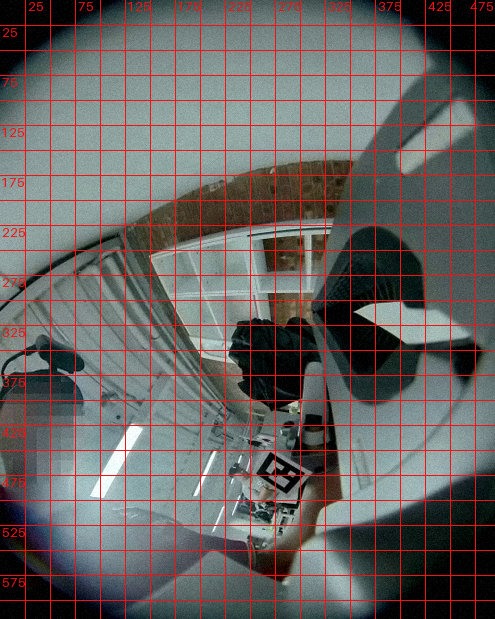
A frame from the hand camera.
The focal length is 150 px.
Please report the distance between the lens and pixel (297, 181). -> 60.8 cm.
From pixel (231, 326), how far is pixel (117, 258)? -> 125.1 cm.
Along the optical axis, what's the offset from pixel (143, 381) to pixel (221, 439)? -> 204.8 cm.
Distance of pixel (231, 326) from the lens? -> 118.4 cm.
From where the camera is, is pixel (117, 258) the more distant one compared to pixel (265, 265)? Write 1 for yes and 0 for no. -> 1
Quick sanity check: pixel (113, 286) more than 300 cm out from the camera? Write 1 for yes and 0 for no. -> 0
